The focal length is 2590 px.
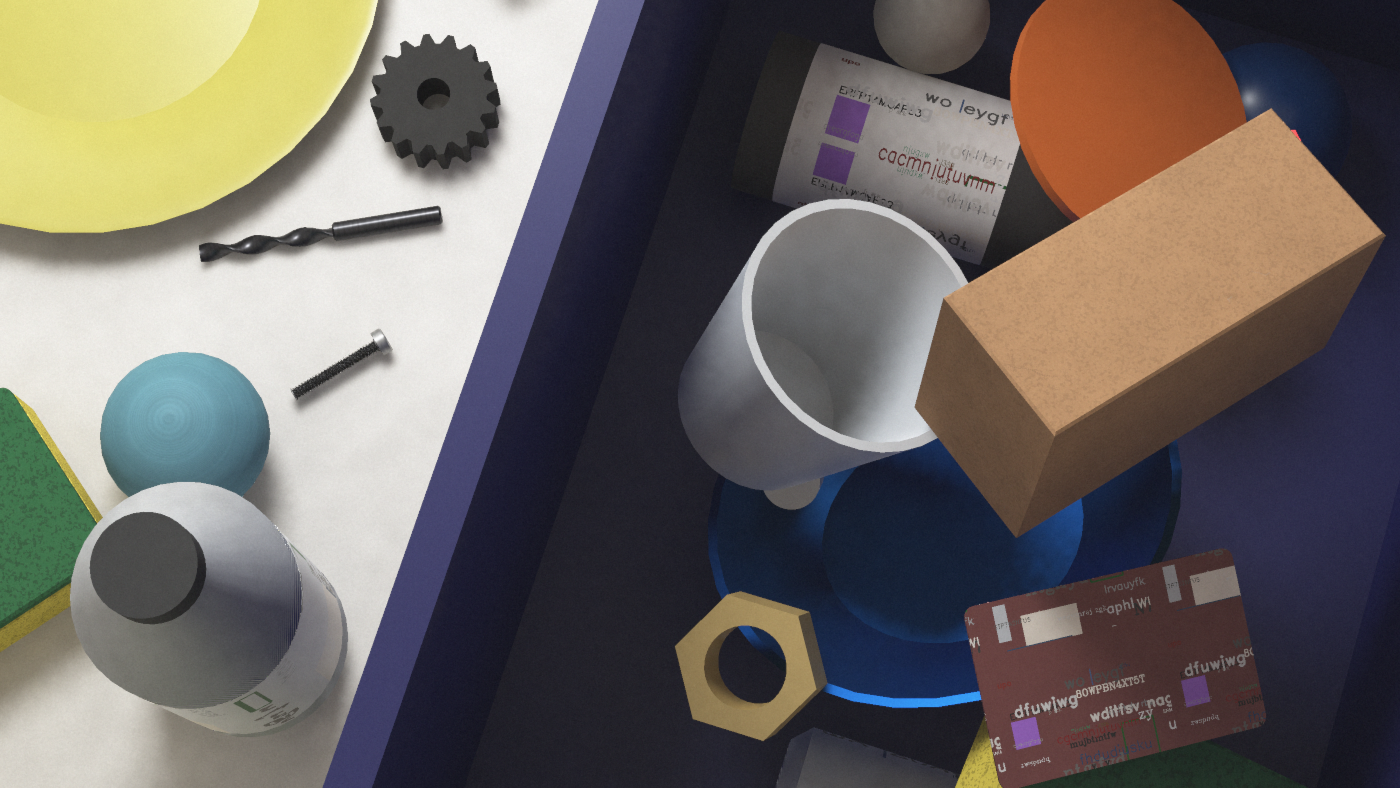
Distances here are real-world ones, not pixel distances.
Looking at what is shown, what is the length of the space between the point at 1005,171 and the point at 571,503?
0.618 ft

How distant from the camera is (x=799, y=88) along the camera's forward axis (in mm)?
874

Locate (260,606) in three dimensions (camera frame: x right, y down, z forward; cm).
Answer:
(-12.9, 6.2, 76.0)

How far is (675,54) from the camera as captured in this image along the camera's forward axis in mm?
822

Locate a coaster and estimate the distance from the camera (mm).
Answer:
(1115,96), 845 mm

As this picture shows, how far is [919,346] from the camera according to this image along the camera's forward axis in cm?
79.4

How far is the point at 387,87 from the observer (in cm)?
91.8

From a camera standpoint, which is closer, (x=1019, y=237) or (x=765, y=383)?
(x=765, y=383)

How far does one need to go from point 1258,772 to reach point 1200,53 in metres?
0.242

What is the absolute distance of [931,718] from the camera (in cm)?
88.6

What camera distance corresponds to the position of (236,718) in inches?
32.44

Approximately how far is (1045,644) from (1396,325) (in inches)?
9.38

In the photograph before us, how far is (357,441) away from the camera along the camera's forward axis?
909mm

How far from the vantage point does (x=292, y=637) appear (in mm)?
786

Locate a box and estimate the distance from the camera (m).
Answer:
(1143, 320), 0.698 m

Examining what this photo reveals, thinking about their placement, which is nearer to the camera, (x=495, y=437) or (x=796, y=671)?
(x=495, y=437)

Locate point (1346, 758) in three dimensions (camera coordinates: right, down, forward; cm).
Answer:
(21.2, 12.0, 85.0)

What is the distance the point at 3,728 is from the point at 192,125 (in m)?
0.221

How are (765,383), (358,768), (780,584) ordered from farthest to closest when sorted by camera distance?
(780,584)
(765,383)
(358,768)
